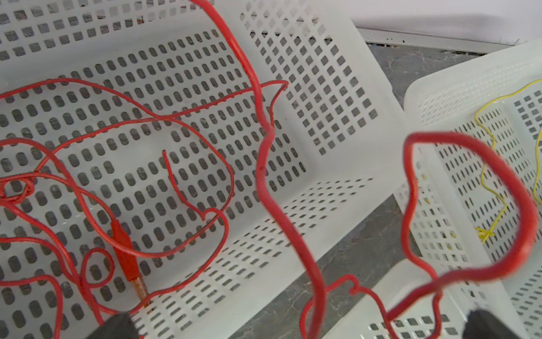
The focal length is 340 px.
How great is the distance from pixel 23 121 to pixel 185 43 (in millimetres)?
146

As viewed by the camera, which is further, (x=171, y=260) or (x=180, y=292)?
(x=171, y=260)

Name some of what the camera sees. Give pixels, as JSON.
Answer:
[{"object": "yellow cable", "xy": [537, 156]}]

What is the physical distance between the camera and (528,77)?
17.45 inches

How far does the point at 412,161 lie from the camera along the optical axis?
26.5cm

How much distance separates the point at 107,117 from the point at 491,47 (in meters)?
0.61

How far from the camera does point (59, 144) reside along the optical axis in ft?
0.88

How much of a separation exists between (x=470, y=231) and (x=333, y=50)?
0.584 feet

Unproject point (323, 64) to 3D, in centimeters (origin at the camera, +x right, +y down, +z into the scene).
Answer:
(4.8, -9.0, 29.9)

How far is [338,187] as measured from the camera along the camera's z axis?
0.28m

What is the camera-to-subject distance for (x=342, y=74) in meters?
0.29

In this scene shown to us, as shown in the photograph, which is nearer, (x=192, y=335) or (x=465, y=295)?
(x=192, y=335)

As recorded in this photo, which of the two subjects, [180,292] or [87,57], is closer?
[180,292]

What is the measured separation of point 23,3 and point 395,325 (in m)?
0.36

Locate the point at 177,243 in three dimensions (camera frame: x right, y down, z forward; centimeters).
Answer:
(-7.4, 5.4, 28.2)

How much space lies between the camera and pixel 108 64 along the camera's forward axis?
0.30 meters

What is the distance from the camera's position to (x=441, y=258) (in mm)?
296

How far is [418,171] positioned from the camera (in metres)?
0.27
